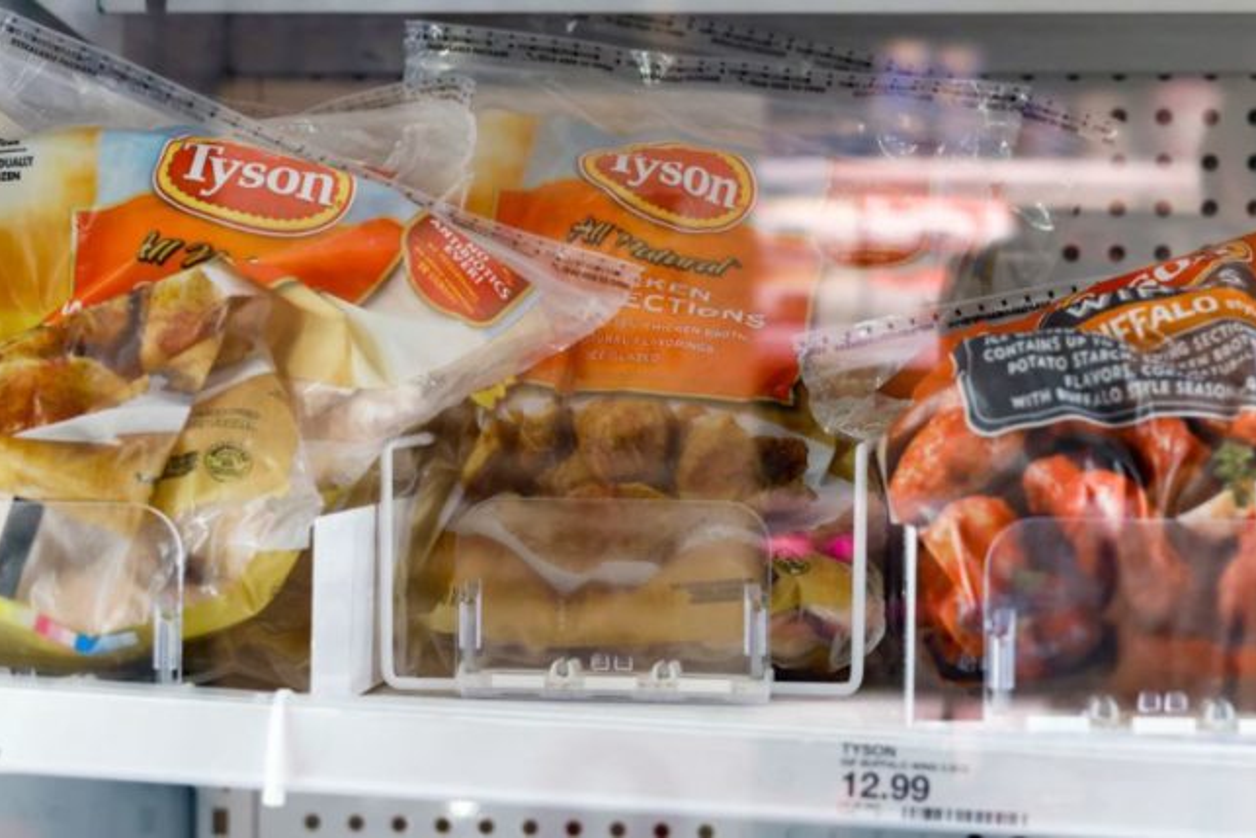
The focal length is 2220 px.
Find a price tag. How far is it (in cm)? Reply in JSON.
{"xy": [913, 786], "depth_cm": 101.4}
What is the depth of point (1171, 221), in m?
1.39
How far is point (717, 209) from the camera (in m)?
1.28
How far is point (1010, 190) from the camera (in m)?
1.35
